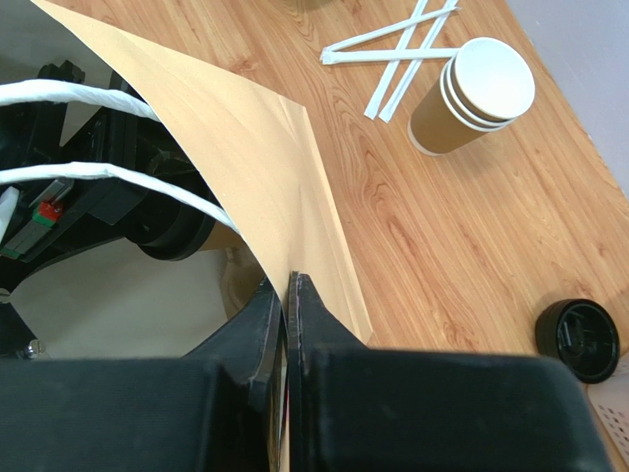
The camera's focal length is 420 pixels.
[request] How much distance lies between pixel x=390, y=187 and pixel x=481, y=49, point to point in inches? No need to be exact.
[reply] 6 inches
[request] How much distance lies between pixel x=464, y=179 and pixel x=371, y=306, point to point in inches? No need to be exact.
[reply] 8 inches
[request] How much distance lies between pixel x=493, y=302 and pixel x=159, y=147, point to point in inches? No need to be exact.
[reply] 17 inches
[request] I want to know how far pixel x=159, y=147 is from the camera. Report lengths in inches. No need to be exact.
[reply] 7 inches
